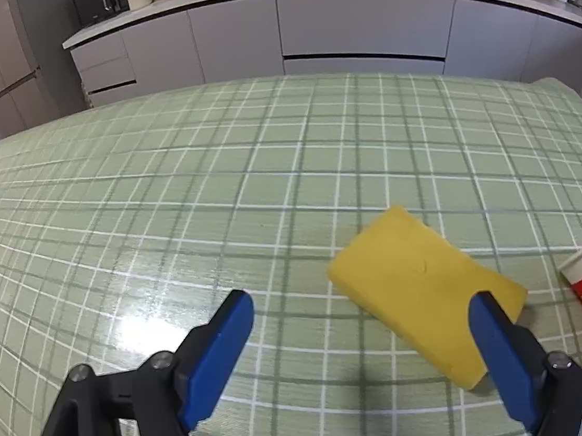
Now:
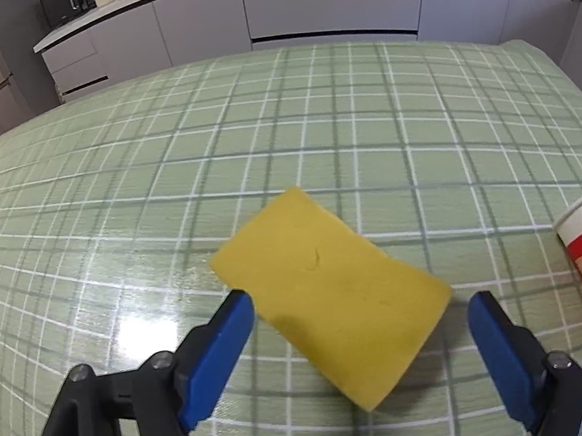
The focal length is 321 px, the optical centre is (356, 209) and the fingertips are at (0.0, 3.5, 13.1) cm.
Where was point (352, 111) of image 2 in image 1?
[383, 140]
